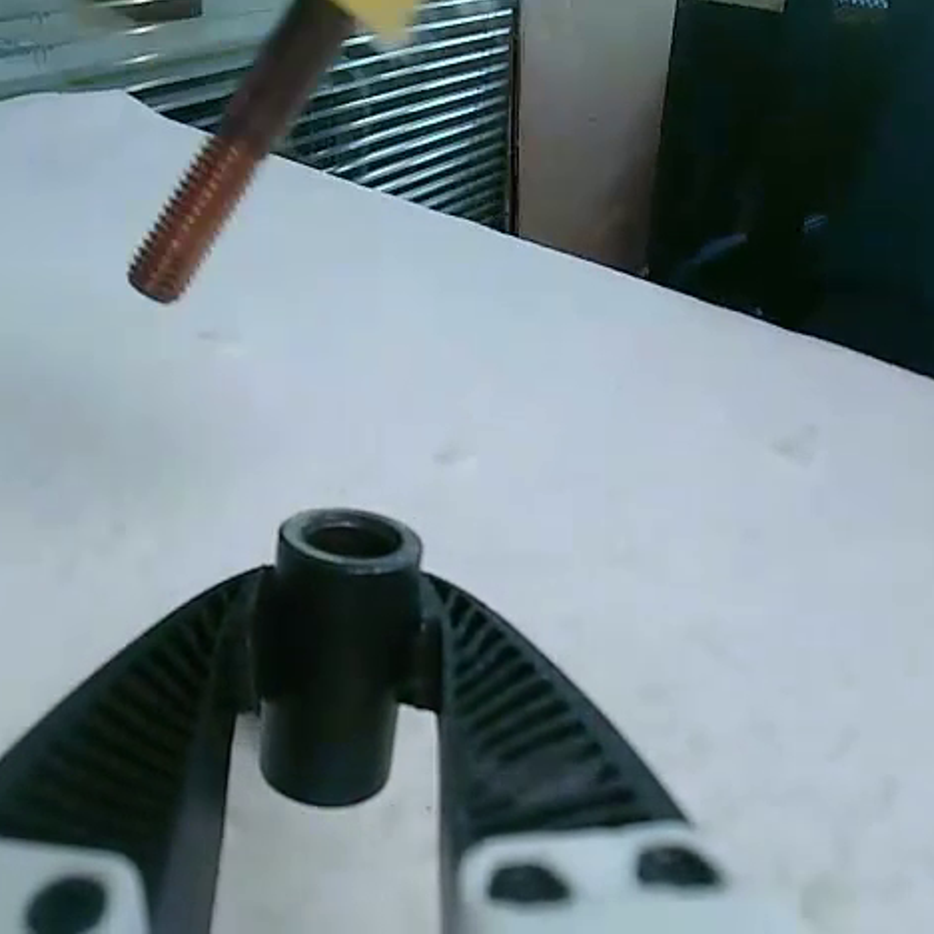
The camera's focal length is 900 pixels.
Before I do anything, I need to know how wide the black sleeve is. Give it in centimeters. 2 cm.
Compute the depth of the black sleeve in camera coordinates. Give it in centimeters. 12 cm.
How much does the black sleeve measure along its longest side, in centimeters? 4 cm.
